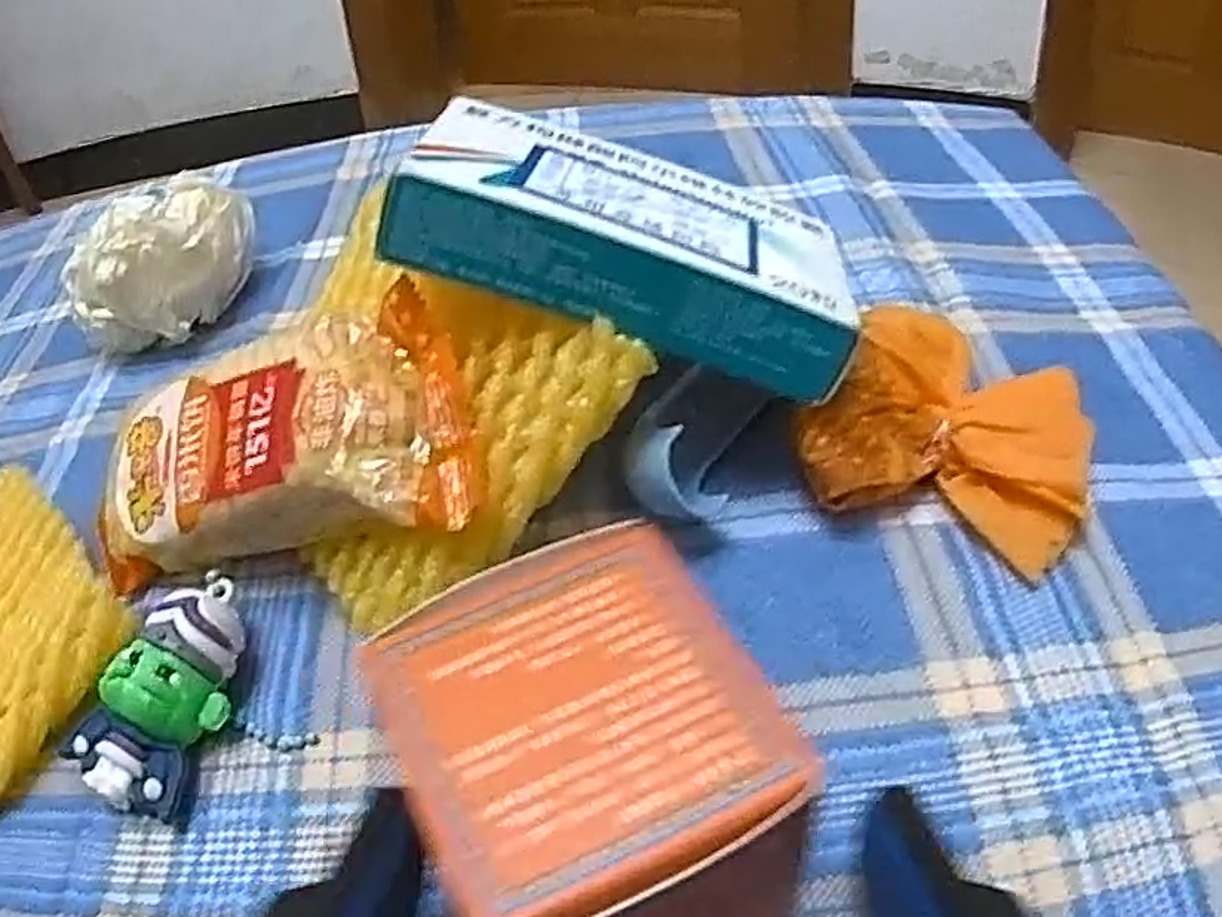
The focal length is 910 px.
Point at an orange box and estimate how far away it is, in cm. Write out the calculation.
Position in the image: (607, 772)
Endpoints: (429, 852), (767, 683)
Apparent span = sqrt((767 - 429)^2 + (852 - 683)^2) = 378 px
True span ≈ 4.5 cm
Depth = focal length * true span / apparent span = 910 * 4.5 / 378 = 10.8 cm
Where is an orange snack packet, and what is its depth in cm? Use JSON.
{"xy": [335, 423], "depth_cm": 15.5}
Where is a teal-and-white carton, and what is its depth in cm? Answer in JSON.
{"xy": [722, 276], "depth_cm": 15.2}
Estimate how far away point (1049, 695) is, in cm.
15.4
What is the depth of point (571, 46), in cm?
177.2
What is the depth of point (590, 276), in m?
0.153
